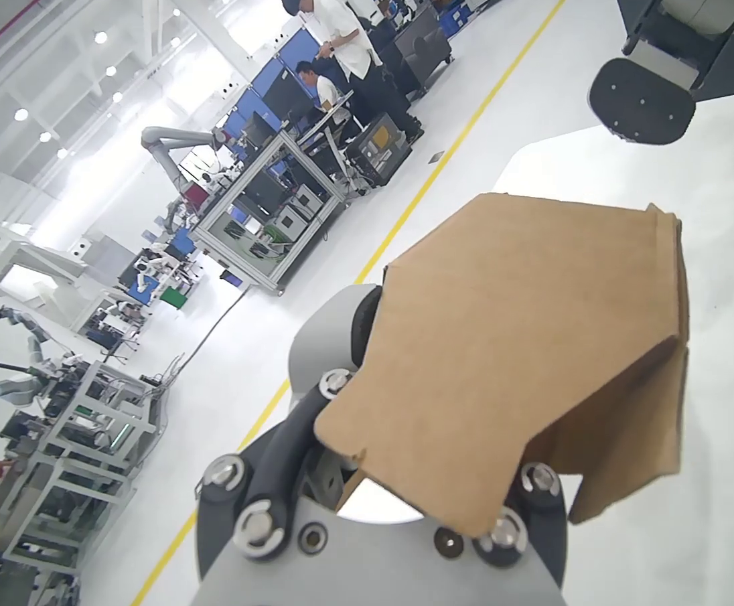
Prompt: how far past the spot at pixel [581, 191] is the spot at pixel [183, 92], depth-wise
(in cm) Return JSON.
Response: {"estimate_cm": 588}

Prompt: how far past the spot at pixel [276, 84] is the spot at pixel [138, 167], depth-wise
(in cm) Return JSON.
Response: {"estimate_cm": 370}

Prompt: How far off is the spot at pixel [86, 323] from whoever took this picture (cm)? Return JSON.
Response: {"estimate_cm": 613}

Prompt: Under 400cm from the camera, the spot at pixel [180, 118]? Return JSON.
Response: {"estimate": false}

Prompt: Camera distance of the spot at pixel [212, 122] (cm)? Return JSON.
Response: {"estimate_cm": 640}

